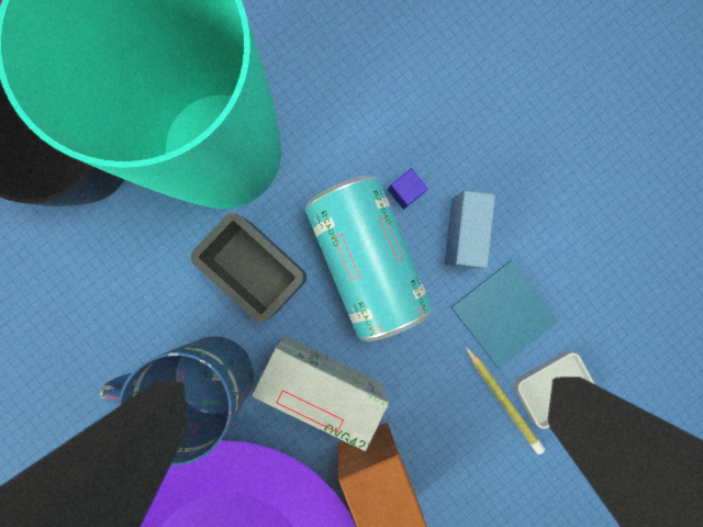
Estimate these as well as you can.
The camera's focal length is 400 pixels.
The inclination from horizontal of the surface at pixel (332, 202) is 21 deg.
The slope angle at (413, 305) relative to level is 28 deg.
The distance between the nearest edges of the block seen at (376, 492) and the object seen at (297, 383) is 9 millimetres.
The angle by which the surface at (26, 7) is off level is 90 deg.
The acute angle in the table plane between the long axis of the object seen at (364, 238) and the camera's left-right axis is 67 deg.
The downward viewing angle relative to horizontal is 87 deg.
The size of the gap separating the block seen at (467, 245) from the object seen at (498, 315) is 16 millimetres.
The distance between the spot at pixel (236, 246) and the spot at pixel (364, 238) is 124 millimetres.
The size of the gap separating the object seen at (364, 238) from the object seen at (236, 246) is 21 millimetres.
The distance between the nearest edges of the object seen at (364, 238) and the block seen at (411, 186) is 11 millimetres.
